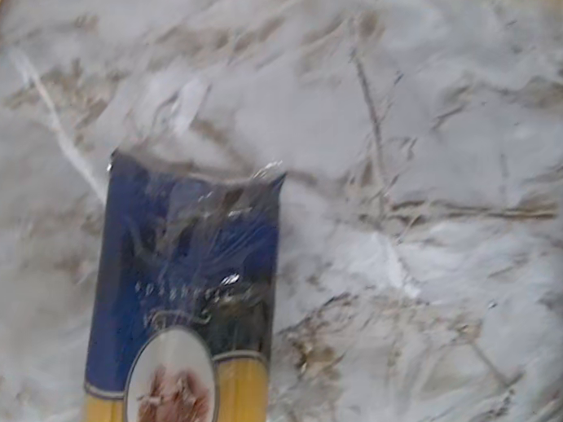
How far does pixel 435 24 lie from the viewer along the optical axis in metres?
0.32

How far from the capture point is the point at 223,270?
23.3 centimetres

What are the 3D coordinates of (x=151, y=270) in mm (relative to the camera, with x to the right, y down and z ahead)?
(-57, 25, 227)

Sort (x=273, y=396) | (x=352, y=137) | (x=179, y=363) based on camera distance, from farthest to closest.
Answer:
(x=352, y=137)
(x=273, y=396)
(x=179, y=363)

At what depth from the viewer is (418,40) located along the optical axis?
315 millimetres

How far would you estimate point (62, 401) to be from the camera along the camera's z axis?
232mm

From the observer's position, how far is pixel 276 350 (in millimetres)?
251

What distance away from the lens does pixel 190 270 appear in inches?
9.04

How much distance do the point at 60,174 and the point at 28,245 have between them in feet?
0.12

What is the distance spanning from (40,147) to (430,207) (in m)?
0.20

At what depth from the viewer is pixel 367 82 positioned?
30.3 cm

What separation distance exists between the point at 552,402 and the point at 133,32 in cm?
26.6

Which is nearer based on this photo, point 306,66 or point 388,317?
point 388,317

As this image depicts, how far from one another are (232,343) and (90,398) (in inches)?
2.47

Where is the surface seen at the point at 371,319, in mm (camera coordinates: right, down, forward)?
(40, 49, 261)

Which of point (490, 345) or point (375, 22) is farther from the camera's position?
point (375, 22)

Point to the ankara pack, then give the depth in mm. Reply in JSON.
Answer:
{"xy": [176, 390], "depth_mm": 211}

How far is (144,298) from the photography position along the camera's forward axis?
0.22 metres
